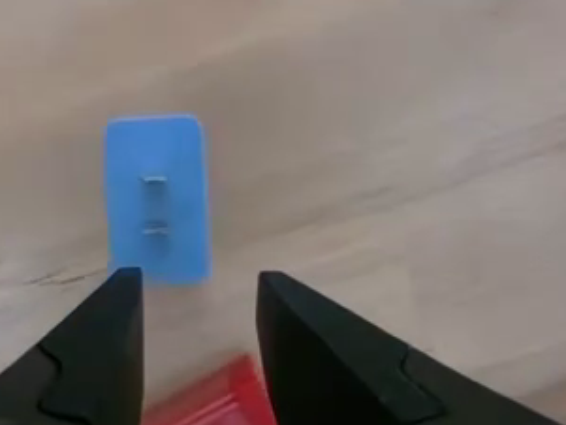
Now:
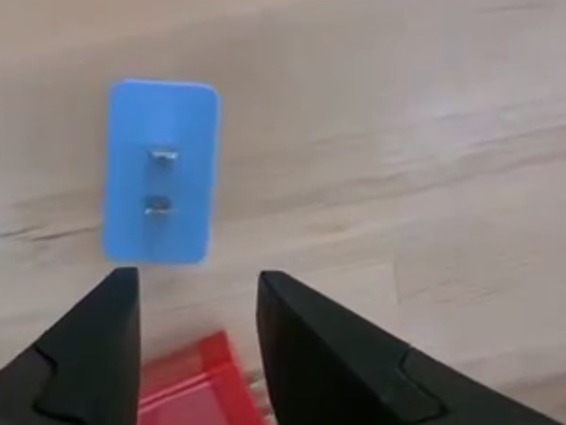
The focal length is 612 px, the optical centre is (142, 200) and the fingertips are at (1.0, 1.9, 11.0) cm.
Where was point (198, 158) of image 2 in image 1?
[190, 182]
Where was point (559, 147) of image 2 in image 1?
[556, 139]
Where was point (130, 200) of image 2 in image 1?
[131, 227]
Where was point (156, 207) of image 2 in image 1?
[153, 227]
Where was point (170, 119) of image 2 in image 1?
[159, 150]
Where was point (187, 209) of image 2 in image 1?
[186, 231]
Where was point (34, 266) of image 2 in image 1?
[62, 308]
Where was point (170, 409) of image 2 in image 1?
out of view
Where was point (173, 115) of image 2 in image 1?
[162, 146]
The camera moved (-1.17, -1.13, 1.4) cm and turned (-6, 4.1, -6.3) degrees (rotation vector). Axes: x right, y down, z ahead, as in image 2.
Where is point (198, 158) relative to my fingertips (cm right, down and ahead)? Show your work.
Match in image 1: (190, 182)
Lens distortion: small
With the camera's turn undone = (190, 182) rotated by (6, -4.1, 6.3) degrees = (152, 121)
Parallax in x = 152 − 198 = -46 px
Pixels from centre = 152 − 142 = 10 px
Depth = (focal length × move right − pixels from centre × move ahead) / parallax = (612 × (-1.17) − 10 × 1.4) / (-46) = (-716.04 − 14) / (-46) = -730.04 / (-46) = 15.9 cm
Right of the camera = (x − centre x) × depth / focal length = (198 − 142) × 15.9 / 612 = 1.5 cm
Down from the camera = (y − centre y) × depth / focal length = (158 − 200) × 15.9 / 612 = -1.1 cm
Offset = (right, down, depth) − fingertips = (1.5, -1.1, 15.9) − (1.0, 1.9, 11.0) = (0.5, -3.0, 4.9) cm
Is that point where the fingertips would close? no
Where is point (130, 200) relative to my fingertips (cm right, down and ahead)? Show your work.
Match in image 1: (131, 227)
Lens distortion: small
With the camera's turn undone = (131, 227) rotated by (6, -4.1, 6.3) degrees = (88, 159)
Parallax in x = 88 − 130 = -42 px
Pixels from centre = 88 − 142 = -54 px
Depth = (focal length × move right − pixels from centre × move ahead) / parallax = (612 × (-1.17) − (-54) × 1.4) / (-42) = (-716.04 − (-75.6)) / (-42) = -640.44 / (-42) = 15.2 cm
Right of the camera = (x − centre x) × depth / focal length = (130 − 142) × 15.2 / 612 = -0.3 cm
Down from the camera = (y − centre y) × depth / focal length = (200 − 200) × 15.2 / 612 = 0.0 cm
Offset = (right, down, depth) − fingertips = (-0.3, 0.0, 15.2) − (1.0, 1.9, 11.0) = (-1.3, -1.9, 4.2) cm
Is that point where the fingertips would close? no
